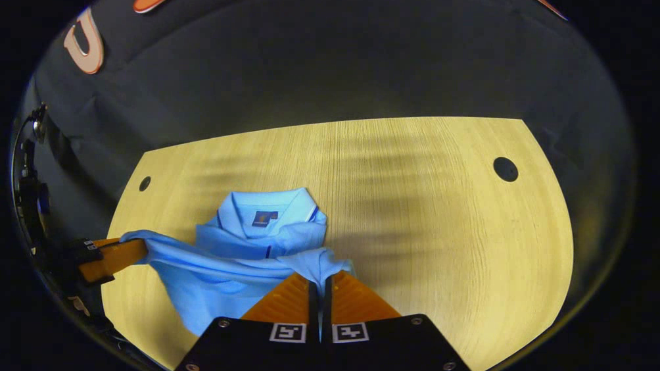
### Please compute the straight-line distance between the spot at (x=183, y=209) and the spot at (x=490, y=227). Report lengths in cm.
54.4 cm

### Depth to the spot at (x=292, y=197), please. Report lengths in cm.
32.1 cm

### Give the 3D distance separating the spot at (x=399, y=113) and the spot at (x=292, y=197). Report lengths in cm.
27.4 cm

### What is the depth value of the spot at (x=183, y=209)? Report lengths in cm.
35.5 cm

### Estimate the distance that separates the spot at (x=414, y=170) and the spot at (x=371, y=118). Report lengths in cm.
15.9 cm

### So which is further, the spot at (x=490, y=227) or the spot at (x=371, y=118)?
The spot at (x=371, y=118)

